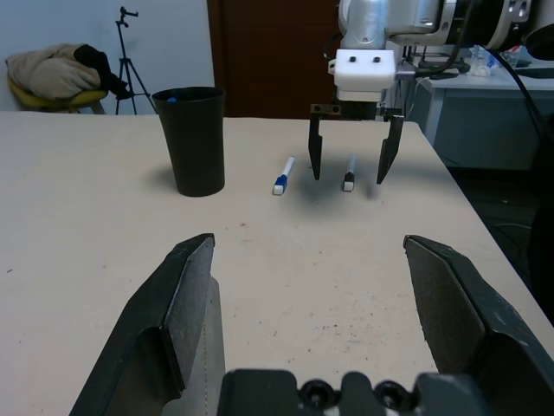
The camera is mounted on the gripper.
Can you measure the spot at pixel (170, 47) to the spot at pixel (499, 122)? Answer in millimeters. 1941 mm
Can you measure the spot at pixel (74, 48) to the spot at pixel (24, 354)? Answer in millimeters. 1570 mm
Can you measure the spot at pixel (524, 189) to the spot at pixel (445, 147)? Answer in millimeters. 505 mm
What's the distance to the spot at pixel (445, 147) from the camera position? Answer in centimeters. 193.2 cm
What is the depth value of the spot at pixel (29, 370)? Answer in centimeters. 21.1 cm
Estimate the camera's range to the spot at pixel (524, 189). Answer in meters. 1.919 m
